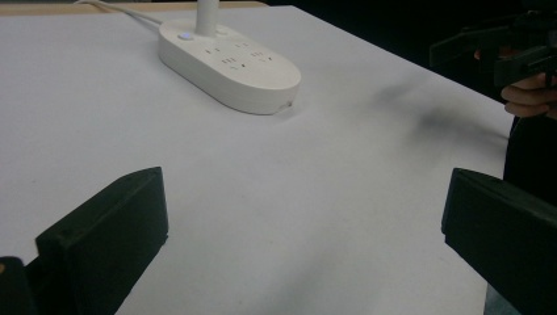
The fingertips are 8.2 cm off the tabletop.
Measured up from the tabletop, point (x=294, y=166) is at 0.0 cm.
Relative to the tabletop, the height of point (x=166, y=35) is 3.0 cm.
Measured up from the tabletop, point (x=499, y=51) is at 10.1 cm.
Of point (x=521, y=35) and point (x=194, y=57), point (x=194, y=57) is lower.
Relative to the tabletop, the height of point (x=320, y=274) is 0.0 cm.
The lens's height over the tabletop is 15.8 cm.
